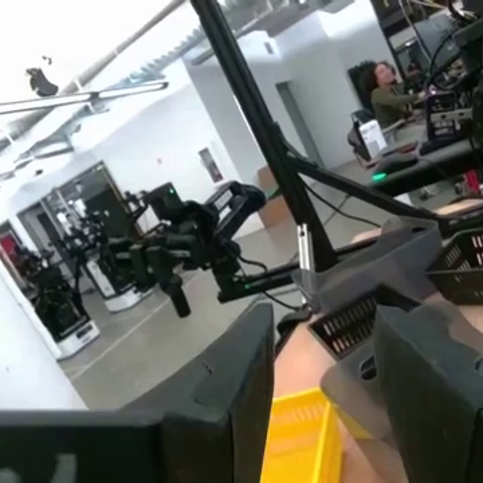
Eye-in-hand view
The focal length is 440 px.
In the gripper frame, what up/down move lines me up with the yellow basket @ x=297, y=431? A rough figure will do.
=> Go 25 centimetres down.
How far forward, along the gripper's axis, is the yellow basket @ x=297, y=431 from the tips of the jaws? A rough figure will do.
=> 22 centimetres ahead.
